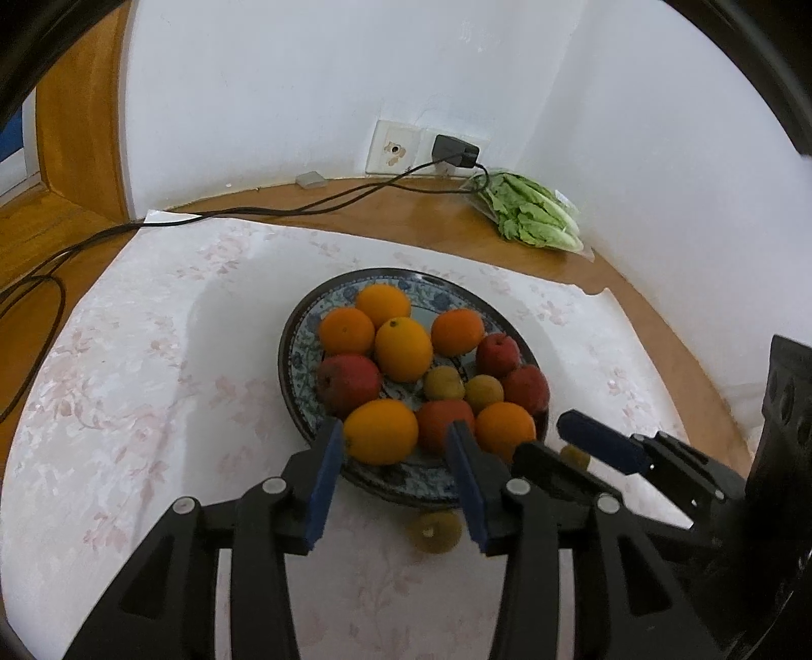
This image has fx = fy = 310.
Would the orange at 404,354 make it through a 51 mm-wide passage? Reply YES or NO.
YES.
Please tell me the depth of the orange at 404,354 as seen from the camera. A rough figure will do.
168 mm.
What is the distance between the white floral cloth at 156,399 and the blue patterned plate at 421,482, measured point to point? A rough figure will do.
153 mm.
